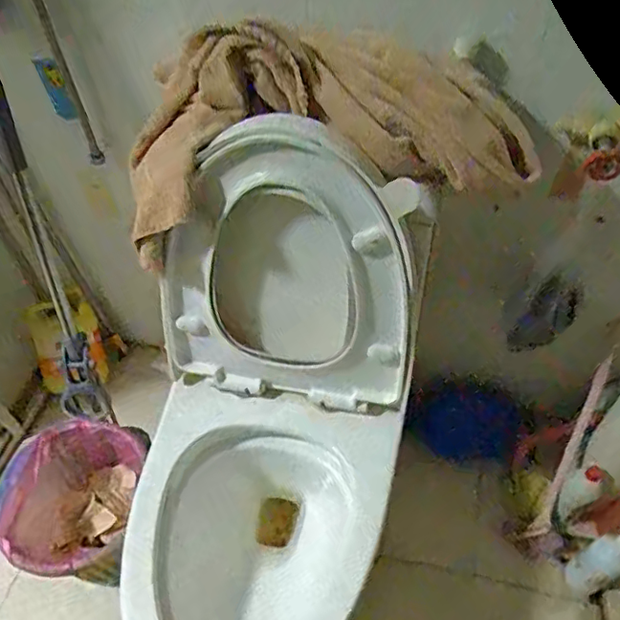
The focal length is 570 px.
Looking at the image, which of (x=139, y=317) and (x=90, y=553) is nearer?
(x=90, y=553)

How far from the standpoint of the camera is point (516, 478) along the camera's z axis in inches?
46.14

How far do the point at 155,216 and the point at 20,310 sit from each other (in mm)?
816

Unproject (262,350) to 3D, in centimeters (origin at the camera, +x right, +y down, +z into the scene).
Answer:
(-7.5, 6.5, 90.3)

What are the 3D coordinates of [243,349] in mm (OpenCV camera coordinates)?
(-106, 63, 901)

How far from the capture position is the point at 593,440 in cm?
108.4

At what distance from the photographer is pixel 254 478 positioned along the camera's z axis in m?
0.99

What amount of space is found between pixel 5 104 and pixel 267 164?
1.467ft

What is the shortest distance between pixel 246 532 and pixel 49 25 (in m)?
0.83

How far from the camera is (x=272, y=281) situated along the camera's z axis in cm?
82.6

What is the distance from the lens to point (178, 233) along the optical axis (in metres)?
0.74

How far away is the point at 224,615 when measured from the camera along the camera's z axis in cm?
98.6

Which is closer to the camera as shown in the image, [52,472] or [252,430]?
[252,430]

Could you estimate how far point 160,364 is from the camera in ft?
4.93

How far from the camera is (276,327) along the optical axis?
0.88 meters

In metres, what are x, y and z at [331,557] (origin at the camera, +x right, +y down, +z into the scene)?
(0.032, 0.371, 0.849)

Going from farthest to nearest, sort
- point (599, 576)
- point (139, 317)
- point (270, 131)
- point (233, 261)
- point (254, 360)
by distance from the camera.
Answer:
point (139, 317)
point (599, 576)
point (254, 360)
point (233, 261)
point (270, 131)

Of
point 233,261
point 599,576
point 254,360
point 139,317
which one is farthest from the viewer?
point 139,317

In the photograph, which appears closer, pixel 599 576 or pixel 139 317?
pixel 599 576

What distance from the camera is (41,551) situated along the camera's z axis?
1075 millimetres

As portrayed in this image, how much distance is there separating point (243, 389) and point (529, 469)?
0.63m

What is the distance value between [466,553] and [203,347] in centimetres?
73.7

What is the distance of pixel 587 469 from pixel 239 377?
2.296 ft
